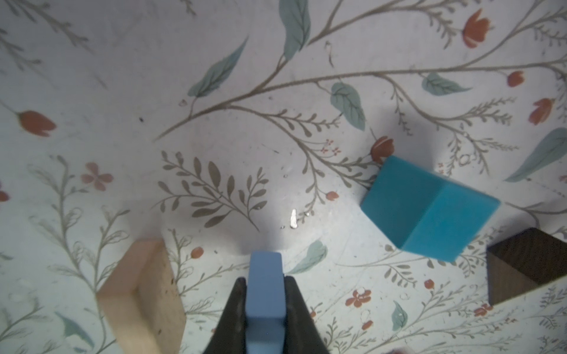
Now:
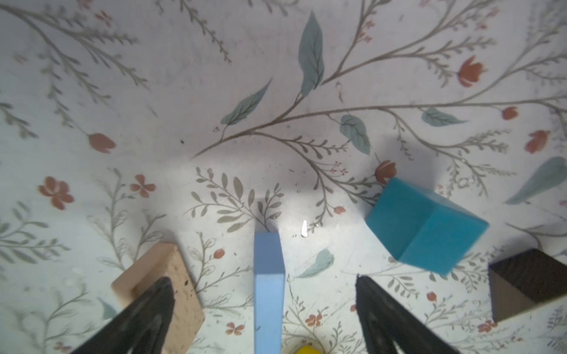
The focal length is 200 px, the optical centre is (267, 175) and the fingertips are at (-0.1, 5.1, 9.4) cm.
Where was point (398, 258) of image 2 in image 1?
[401, 245]
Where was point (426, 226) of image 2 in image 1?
[432, 209]
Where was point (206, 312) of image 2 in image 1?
[187, 319]
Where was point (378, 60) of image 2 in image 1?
[373, 14]
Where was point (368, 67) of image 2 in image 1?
[362, 23]
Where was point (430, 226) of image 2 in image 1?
[437, 208]
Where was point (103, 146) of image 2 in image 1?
[40, 127]
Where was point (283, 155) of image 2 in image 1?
[265, 133]
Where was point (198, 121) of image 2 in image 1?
[160, 93]
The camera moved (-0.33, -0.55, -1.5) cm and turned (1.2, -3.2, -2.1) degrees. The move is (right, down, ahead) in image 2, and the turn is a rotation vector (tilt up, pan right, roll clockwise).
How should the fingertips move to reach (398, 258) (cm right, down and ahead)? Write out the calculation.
Match in image 1: (401, 245)
Lens distortion: small
Without the rotation = (401, 245) rotated by (-1.2, 3.2, 2.1) degrees = (416, 258)
Parallax in x = 416 - 398 = 18 px
Pixels from centre = 416 - 267 = 149 px
Depth = (focal length × move right - pixels from centre × move ahead) / parallax = (200 × (-0.33) - 149 × (-1.5)) / 18 = (-66 - (-223.5)) / 18 = 157.5 / 18 = 8.8 cm
Right of the camera ≈ 5.8 cm
Down from the camera ≈ 3.4 cm
Offset = (right, down, depth) - fingertips = (5.8, 3.4, 8.8) - (-0.1, 5.1, 9.4) = (5.9, -1.7, -0.6) cm
Is that point where the fingertips would close? no
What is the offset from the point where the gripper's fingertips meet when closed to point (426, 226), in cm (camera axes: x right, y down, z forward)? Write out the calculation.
Match in image 1: (432, 209)
Lens distortion: small
Without the rotation = (432, 209) rotated by (-1.2, 3.2, 2.1) degrees = (451, 222)
Parallax in x = 451 - 426 = 25 px
Pixels from centre = 451 - 267 = 184 px
Depth = (focal length × move right - pixels from centre × move ahead) / parallax = (200 × (-0.33) - 184 × (-1.5)) / 25 = (-66 - (-276)) / 25 = 210 / 25 = 8.4 cm
Right of the camera ≈ 6.8 cm
Down from the camera ≈ 2.0 cm
Offset = (right, down, depth) - fingertips = (6.8, 2.0, 8.4) - (-0.1, 5.1, 9.4) = (6.9, -3.1, -1.0) cm
Is that point where the fingertips would close? no
